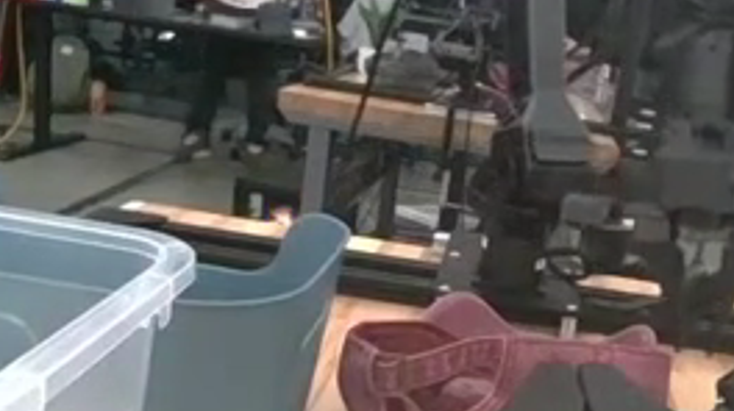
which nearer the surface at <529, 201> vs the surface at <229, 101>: surface at <529, 201>
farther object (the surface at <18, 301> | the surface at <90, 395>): surface at <18, 301>
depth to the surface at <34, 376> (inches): 9.5
